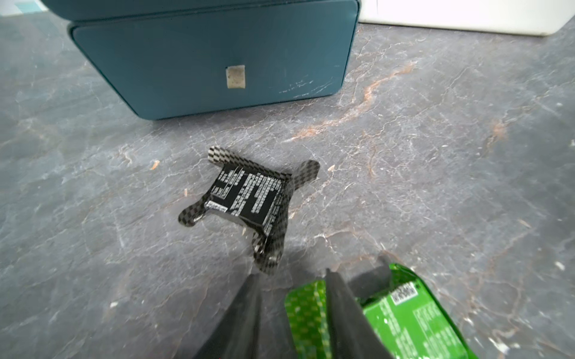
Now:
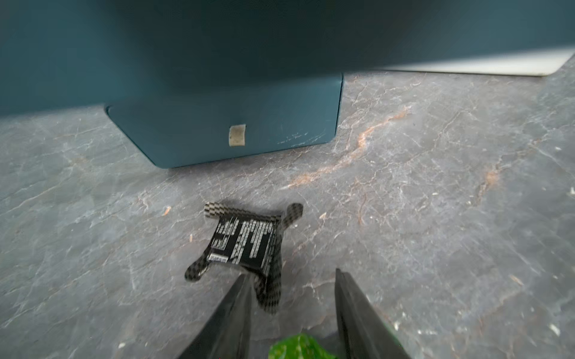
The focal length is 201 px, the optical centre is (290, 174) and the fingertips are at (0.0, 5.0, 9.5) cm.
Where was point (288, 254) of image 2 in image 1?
[297, 206]
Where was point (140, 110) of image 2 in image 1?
[116, 35]
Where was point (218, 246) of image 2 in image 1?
[218, 193]
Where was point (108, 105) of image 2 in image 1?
[73, 25]
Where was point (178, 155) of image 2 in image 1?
[166, 101]
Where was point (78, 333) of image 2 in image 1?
[59, 295]
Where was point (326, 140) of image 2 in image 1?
[332, 92]
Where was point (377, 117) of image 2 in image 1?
[383, 71]
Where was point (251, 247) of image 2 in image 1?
[254, 202]
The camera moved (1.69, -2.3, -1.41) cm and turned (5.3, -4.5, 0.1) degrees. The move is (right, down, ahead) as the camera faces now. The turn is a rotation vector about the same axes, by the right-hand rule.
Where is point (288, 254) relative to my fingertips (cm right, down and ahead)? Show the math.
Same point in image 1: (297, 206)
Lens distortion: small, but non-square pixels can throw off triangulation
Depth by eye ≈ 15.2 cm
Right of the camera ≈ -0.1 cm
Down from the camera ≈ 5.7 cm
From the fingertips = (right, down, depth) - fingertips = (-0.1, 5.7, 15.2) - (0.0, 5.0, 9.5) = (-0.1, 0.7, 5.7) cm
Between the fingers? no
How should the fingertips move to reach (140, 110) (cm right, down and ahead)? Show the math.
Same point in image 1: (116, 35)
Lens distortion: small
Without the rotation = (116, 35) rotated by (-5.3, 4.5, -0.1) degrees = (150, 68)
Parallax in y = 68 - 110 = -42 px
Pixels from centre = 68 - 174 = -106 px
Depth = (focal length × move down - pixels from centre × move ahead) / parallax = (201 × (-2.3) - (-106) × (-1.41)) / (-42) = (-462.3 - 149.46) / (-42) = -611.76 / (-42) = 14.6 cm
Right of the camera ≈ -11.0 cm
Down from the camera ≈ -4.3 cm
From the fingertips = (right, down, depth) - fingertips = (-11.0, -4.3, 14.6) - (0.0, 5.0, 9.5) = (-11.0, -9.3, 5.1) cm
Between the fingers? no
